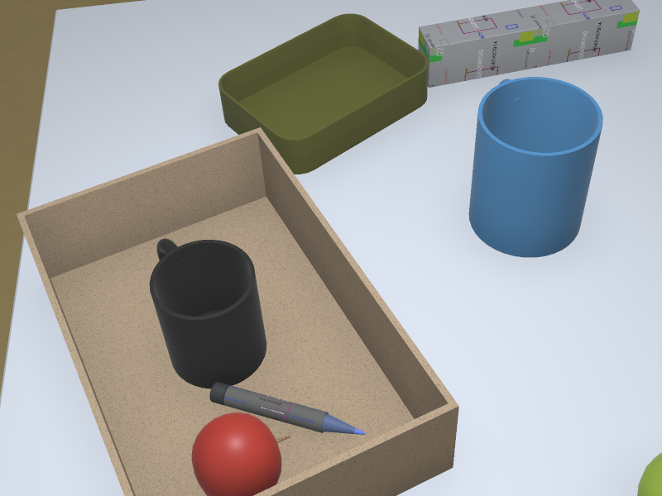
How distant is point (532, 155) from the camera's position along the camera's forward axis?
2.161 feet

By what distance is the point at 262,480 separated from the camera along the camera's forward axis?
1.862 ft

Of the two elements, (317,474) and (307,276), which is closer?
(317,474)

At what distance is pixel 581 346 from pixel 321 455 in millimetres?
209

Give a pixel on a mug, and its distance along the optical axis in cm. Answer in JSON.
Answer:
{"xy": [527, 183], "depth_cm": 67.9}

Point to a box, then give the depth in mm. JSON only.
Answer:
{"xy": [526, 39], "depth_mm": 873}

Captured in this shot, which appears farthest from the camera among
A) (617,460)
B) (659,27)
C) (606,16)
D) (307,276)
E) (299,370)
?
(659,27)

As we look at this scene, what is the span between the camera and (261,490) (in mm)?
570

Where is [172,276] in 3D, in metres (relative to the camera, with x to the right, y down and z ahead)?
(-0.113, 0.020, 0.657)

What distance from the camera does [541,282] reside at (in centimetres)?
71.9

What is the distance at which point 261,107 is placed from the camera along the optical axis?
87.6 cm

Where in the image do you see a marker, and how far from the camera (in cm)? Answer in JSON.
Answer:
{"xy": [279, 409], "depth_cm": 63.3}

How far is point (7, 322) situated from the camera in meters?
1.503

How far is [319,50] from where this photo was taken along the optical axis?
3.010 ft

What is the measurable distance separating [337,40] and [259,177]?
0.727 ft

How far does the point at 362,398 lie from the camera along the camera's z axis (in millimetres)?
651

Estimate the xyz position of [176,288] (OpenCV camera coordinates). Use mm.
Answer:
(-112, 29, 668)

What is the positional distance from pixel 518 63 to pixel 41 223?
0.472 meters

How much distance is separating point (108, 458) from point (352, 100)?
41.3cm

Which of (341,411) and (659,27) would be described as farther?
(659,27)
